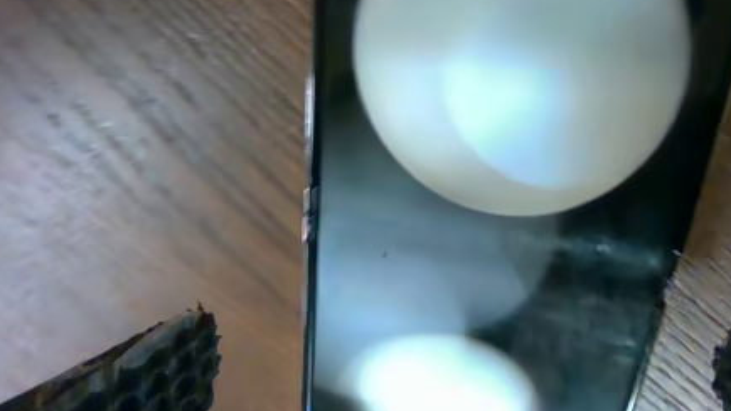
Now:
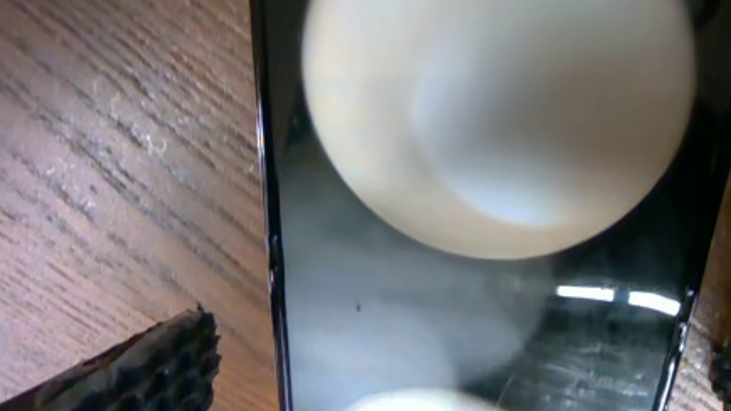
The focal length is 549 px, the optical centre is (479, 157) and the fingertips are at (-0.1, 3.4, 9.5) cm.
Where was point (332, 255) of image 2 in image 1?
[364, 207]
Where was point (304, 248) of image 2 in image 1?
[339, 200]
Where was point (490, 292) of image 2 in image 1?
[502, 246]
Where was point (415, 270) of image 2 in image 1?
[436, 224]
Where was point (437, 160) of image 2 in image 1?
[465, 127]
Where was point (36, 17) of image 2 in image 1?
out of view
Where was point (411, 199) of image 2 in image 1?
[440, 159]
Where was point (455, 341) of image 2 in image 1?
[467, 291]
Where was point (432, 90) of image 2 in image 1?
[465, 68]
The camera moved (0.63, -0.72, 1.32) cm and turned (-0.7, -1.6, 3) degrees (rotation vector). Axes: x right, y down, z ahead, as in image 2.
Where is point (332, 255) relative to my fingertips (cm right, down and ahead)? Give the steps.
Same point in image 1: (364, 207)
Lens distortion: small
With the camera's turn undone = (364, 207) rotated by (0.7, 1.6, -3) degrees = (383, 206)
Disparity in x = 383 - 332 = 51 px
Pixels from centre = 383 - 479 = -96 px
Depth = (focal length * move right - pixels from centre * move ahead) / disparity = (549 * 0.63 - (-96) * 1.32) / 51 = (345.87 - (-126.72)) / 51 = 472.59 / 51 = 9.3 cm
Right of the camera = (x - centre x) * depth / focal length = (332 - 479) * 9.3 / 549 = -2.5 cm
Down from the camera = (y - centre y) * depth / focal length = (255 - 157) * 9.3 / 549 = 1.7 cm
From the fingertips = (right, down, depth) - fingertips = (-2.5, 1.7, 9.3) - (-0.1, 3.4, 9.5) = (-2.4, -1.7, -0.2) cm
Is that point where the fingertips would close? maybe
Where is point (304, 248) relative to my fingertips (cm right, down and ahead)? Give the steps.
Same point in image 1: (339, 200)
Lens distortion: small
With the camera's turn undone = (339, 200) rotated by (0.7, 1.6, -3) degrees = (358, 200)
Disparity in x = 358 - 304 = 54 px
Pixels from centre = 358 - 479 = -121 px
Depth = (focal length * move right - pixels from centre * move ahead) / disparity = (549 * 0.63 - (-121) * 1.32) / 54 = (345.87 - (-159.72)) / 54 = 505.59 / 54 = 9.4 cm
Right of the camera = (x - centre x) * depth / focal length = (304 - 479) * 9.4 / 549 = -3.0 cm
Down from the camera = (y - centre y) * depth / focal length = (248 - 157) * 9.4 / 549 = 1.6 cm
From the fingertips = (right, down, depth) - fingertips = (-3.0, 1.6, 9.4) - (-0.1, 3.4, 9.5) = (-2.9, -1.8, -0.1) cm
Is that point where the fingertips would close? maybe
